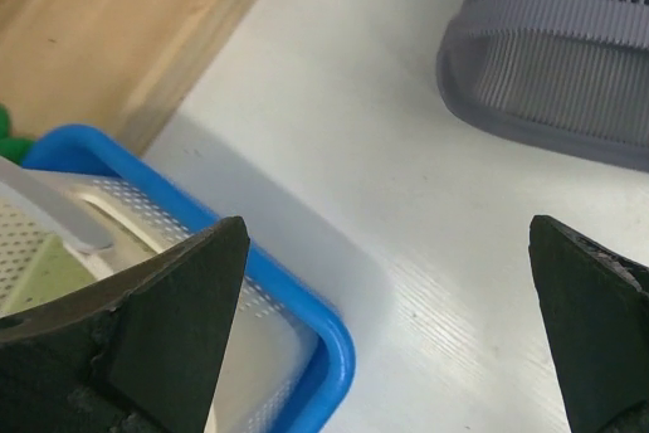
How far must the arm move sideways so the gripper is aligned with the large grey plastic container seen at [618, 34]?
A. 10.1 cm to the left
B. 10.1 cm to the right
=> B
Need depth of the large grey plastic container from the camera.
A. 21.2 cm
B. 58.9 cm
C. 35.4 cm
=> A
